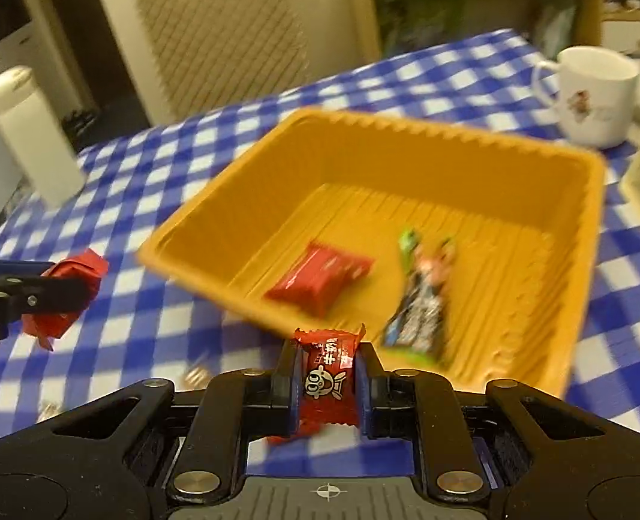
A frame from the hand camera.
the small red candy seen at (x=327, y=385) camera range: 5.1 inches
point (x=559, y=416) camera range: 2.9 inches
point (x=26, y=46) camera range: 87.1 inches
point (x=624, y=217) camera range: 12.2 inches
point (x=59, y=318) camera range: 8.2 inches
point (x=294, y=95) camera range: 22.4 inches
